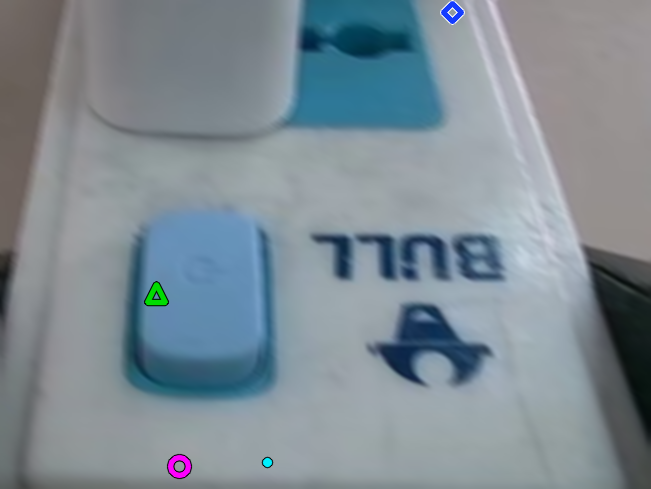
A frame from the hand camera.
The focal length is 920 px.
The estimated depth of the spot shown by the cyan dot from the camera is 7.6 centimetres.
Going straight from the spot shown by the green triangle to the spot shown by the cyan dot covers 1.8 centimetres.
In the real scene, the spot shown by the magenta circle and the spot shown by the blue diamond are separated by 7.6 centimetres, point to point.
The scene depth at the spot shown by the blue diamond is 12.4 centimetres.
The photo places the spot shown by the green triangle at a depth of 8.2 centimetres.
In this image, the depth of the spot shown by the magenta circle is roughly 7.4 centimetres.
